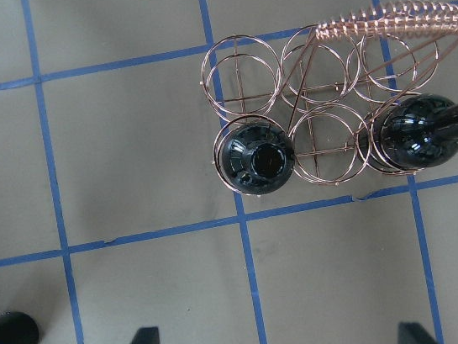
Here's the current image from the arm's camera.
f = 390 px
In this image, is the bottle at (257, 151) narrower than 28 millimeters? nope
distance camera the bottle at (257, 151)
Tell me briefly. Approximately 278 millimeters.
